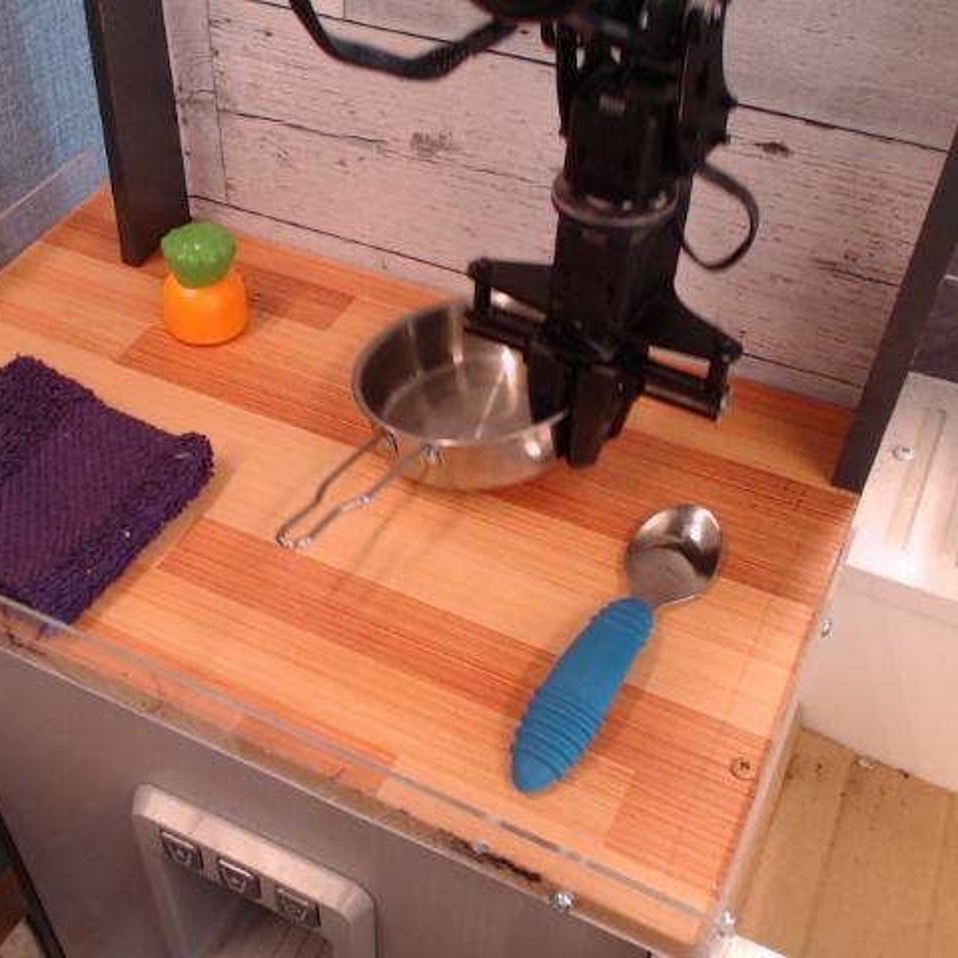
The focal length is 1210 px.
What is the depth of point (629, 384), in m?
0.432
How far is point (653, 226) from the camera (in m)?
0.388
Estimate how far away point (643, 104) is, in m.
0.369
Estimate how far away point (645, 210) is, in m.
0.389
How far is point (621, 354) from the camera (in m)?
0.428
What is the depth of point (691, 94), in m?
0.357
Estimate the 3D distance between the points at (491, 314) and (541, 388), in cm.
3.4
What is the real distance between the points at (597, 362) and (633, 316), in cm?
2.2
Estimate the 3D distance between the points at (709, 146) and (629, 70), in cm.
3.5
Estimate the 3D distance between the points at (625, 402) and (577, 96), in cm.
11.3
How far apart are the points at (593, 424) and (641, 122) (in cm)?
11.6
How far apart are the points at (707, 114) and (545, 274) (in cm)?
8.7
